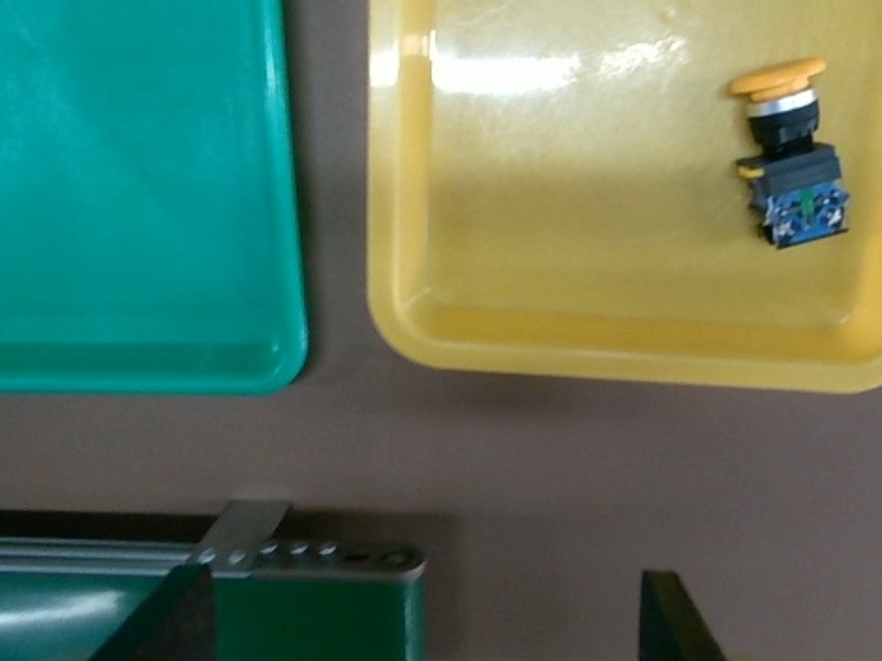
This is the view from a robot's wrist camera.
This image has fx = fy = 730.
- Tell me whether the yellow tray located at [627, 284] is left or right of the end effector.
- right
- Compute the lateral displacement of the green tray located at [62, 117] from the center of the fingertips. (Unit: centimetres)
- 19.5cm left to line up with the green tray located at [62, 117].
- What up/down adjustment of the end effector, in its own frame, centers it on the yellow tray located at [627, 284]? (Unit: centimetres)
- In the end effector's frame, the vertical correction needed to align with the yellow tray located at [627, 284] is 5.6cm up.
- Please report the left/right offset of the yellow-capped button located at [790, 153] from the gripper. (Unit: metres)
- Probably 0.150m right.
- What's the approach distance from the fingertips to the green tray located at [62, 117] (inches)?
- Close to 8.4in.
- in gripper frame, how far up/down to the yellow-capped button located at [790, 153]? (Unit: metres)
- For the arm to point straight at the yellow-capped button located at [790, 153], its up/down shift in the tool frame is 0.117m up.
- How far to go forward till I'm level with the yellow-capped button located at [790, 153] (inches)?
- About 6.7in.
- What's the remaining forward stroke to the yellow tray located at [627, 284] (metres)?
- It's 0.208m.
